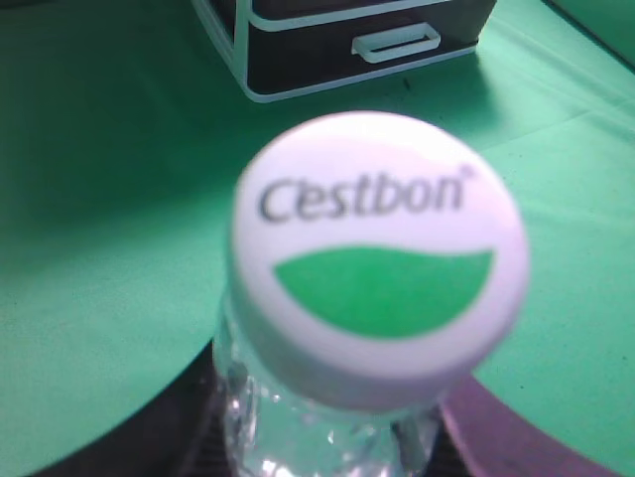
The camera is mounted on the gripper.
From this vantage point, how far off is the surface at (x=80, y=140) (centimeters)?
47.9
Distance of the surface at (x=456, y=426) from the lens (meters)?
0.073
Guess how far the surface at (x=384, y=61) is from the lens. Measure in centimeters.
59.3
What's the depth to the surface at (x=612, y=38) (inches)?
28.2
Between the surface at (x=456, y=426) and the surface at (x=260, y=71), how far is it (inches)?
19.4
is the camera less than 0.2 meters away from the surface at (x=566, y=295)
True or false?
false
